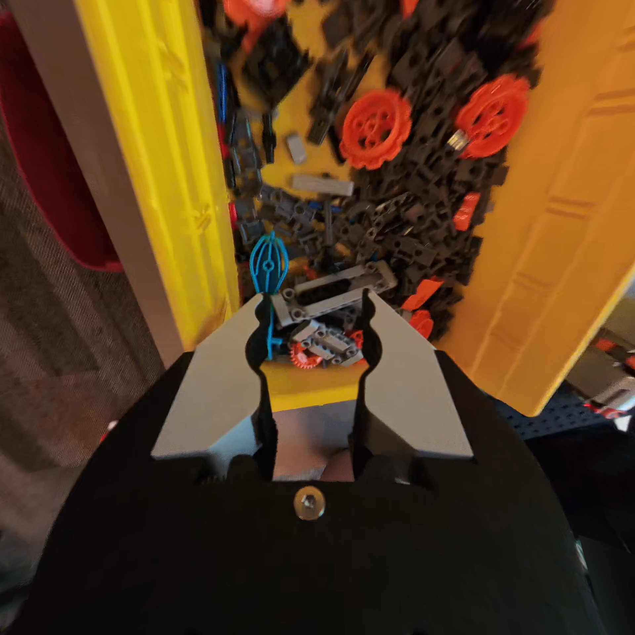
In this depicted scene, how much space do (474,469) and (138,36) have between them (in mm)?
135

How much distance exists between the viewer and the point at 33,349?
90.4 centimetres

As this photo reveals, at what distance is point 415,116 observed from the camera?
155 mm

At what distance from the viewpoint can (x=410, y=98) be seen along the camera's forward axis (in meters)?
0.152

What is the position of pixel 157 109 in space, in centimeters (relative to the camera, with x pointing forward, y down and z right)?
(7.8, -6.1, -4.7)

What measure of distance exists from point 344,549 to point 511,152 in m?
0.230

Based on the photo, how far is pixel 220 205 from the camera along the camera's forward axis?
0.465ft

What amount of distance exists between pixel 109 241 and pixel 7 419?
0.979 metres

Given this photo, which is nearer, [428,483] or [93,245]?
[428,483]

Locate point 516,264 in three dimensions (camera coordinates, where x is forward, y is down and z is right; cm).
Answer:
(18.3, -3.7, 13.6)

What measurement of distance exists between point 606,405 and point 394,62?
24.6 cm

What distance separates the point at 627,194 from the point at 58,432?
164.0cm

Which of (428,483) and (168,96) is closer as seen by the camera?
(428,483)

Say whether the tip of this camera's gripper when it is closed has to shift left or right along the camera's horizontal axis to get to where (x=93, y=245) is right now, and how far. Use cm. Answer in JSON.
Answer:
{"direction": "left", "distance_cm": 50.1}

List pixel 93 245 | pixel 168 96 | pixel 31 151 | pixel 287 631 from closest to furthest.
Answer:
pixel 287 631, pixel 168 96, pixel 31 151, pixel 93 245

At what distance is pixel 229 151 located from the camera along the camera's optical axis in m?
0.150

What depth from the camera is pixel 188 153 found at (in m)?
0.100

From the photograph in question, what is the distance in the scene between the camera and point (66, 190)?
0.553 metres

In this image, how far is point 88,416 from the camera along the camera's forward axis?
42.70 inches

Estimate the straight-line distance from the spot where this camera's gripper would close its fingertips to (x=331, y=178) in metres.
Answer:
0.075

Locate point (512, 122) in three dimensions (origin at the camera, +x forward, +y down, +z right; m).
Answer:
(0.154, -0.112, 0.113)

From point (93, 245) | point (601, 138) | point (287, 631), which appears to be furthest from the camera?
point (93, 245)

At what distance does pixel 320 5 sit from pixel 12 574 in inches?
108.29

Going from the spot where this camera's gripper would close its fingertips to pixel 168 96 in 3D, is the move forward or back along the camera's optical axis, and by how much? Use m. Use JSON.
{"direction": "back", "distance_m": 0.069}

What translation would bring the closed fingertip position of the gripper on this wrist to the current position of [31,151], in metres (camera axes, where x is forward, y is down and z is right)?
(0.335, -0.289, -0.523)

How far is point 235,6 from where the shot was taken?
113mm

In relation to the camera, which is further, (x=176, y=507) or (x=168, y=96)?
(x=168, y=96)
